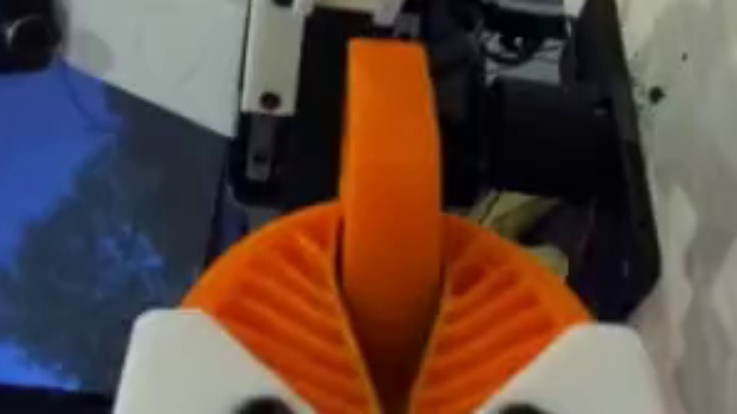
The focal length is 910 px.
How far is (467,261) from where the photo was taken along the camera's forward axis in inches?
6.85

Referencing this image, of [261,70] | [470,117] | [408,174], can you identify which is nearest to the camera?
[408,174]

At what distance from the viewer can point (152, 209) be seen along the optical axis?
2.55m

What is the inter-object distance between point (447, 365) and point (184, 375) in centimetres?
4.5

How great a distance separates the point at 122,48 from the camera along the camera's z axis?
0.37 m

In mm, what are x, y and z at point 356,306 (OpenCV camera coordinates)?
(-2, 19, 172)

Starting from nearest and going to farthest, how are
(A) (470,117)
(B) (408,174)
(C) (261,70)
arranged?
(B) (408,174) → (C) (261,70) → (A) (470,117)

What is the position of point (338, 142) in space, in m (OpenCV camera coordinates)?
(-0.011, -0.024, 0.335)

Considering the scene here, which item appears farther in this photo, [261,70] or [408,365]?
[261,70]

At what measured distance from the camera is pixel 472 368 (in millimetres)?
160

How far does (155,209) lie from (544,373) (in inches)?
97.48

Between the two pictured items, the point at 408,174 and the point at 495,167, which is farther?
the point at 495,167

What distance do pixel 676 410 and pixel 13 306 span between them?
2265 millimetres

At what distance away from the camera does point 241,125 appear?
35.5 centimetres

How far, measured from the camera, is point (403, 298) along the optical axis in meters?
0.17

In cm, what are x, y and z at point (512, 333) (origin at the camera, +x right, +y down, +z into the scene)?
(2.6, 2.3, 16.4)

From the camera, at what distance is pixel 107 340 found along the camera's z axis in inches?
93.64

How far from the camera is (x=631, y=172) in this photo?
1.463ft

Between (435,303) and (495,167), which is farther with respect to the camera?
(495,167)

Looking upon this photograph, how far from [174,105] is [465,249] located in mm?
220

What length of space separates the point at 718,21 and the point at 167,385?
1.069 feet

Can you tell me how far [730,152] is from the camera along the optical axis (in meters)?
0.37

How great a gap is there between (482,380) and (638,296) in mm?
291
